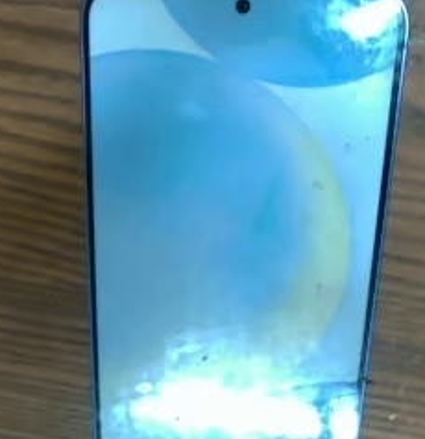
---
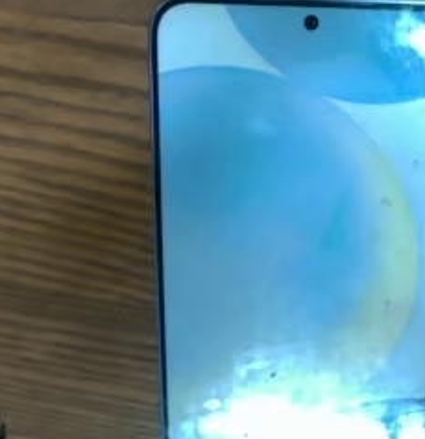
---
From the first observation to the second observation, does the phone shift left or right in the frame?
right
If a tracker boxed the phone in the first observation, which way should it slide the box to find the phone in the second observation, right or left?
right
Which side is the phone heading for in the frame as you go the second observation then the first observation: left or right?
left
